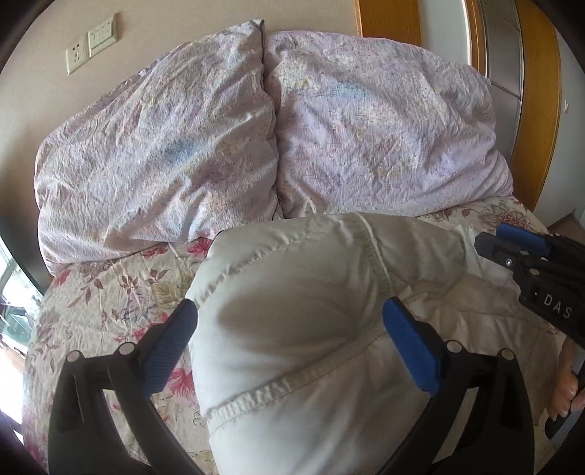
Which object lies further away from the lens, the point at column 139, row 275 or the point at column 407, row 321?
point at column 139, row 275
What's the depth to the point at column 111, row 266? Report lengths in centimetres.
31.7
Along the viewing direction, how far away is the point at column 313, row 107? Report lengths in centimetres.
30.3
